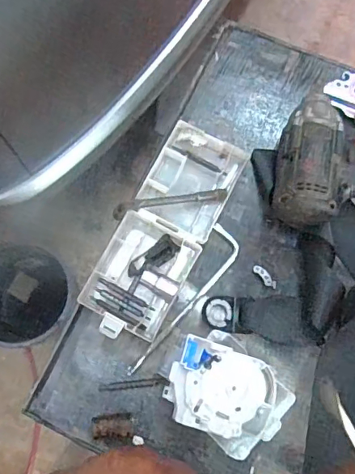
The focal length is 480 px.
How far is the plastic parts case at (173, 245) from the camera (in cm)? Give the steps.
Edge pixels: (214, 136), (107, 335)
Real span ≈ 23.7 cm
Span in the image = √((214 − 107)² + (335 − 136)²) = 226 px
Depth = focal length × real span ÷ span in the image = 480 × 23.7 ÷ 226 = 50.3 cm
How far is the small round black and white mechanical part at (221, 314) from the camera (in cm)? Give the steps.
Edge pixels: (221, 295), (221, 331)
Real span ≈ 3.6 cm
Span in the image = 331 − 295 = 36 px
Depth = focal length × real span ÷ span in the image = 480 × 3.6 ÷ 36 = 48.0 cm
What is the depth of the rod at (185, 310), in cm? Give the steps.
Edge pixels: (220, 225), (130, 375)
Real span ≈ 18.0 cm
Span in the image = √((220 − 130)² + (375 − 225)²) = 175 px
Depth = focal length × real span ÷ span in the image = 480 × 18.0 ÷ 175 = 49.4 cm
